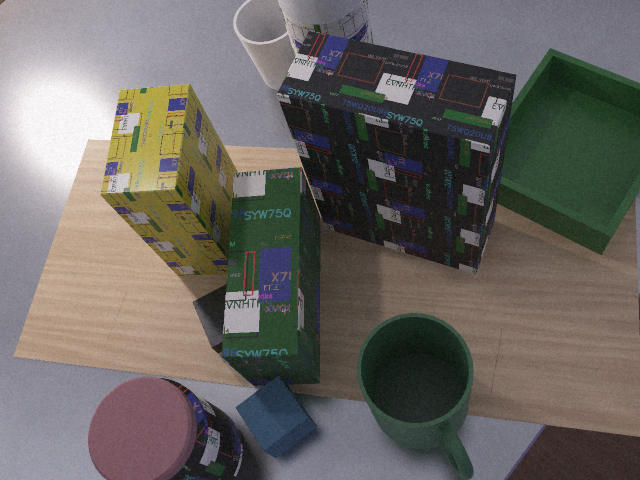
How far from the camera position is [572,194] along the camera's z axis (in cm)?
61.6

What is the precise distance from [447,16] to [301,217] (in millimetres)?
329

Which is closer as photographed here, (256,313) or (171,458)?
(171,458)

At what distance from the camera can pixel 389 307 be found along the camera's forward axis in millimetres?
603

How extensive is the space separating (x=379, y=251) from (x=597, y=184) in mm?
209

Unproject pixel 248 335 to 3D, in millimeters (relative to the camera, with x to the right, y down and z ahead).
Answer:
(-54, 73, 511)

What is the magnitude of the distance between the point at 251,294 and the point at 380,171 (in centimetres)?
13.8

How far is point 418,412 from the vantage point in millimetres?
556

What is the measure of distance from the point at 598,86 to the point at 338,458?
0.42 meters

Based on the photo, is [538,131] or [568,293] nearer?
[568,293]

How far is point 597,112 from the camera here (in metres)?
0.65

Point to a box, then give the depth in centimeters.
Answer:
[273, 279], 52.7 centimeters

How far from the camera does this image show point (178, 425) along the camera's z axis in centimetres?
46.1

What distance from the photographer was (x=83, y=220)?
698 millimetres

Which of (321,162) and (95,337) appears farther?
(95,337)

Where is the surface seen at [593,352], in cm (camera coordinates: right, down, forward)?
(22.7, 9.3, 55.7)

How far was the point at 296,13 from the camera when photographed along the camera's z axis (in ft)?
1.82

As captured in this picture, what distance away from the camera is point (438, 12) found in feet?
2.42
